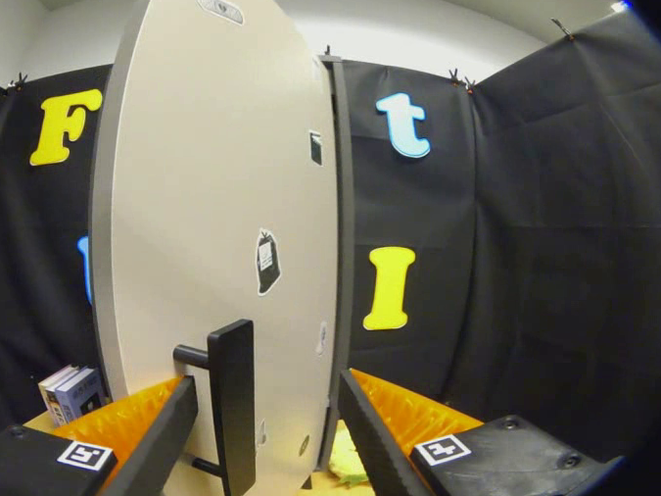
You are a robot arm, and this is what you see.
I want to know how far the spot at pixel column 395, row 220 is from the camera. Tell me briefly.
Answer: Maybe 1045 millimetres.
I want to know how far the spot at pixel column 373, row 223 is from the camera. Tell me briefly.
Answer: Maybe 1035 millimetres.
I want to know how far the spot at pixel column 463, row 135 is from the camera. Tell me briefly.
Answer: Maybe 1060 millimetres.
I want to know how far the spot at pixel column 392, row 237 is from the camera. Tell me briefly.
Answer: Maybe 1048 millimetres.
